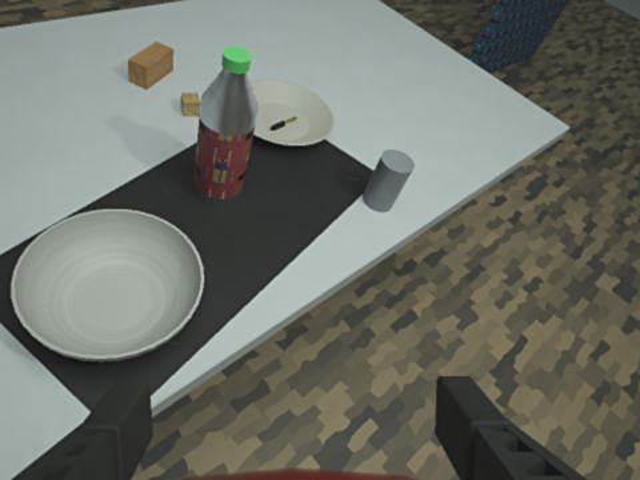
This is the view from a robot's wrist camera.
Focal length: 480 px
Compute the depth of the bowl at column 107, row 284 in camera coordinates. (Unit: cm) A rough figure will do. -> 49 cm
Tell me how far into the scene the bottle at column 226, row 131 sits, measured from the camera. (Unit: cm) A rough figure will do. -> 52 cm
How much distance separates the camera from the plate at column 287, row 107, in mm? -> 787 mm
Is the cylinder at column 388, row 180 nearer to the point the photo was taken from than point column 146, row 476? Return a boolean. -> true
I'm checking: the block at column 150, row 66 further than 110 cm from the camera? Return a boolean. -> false
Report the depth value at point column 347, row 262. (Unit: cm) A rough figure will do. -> 61 cm
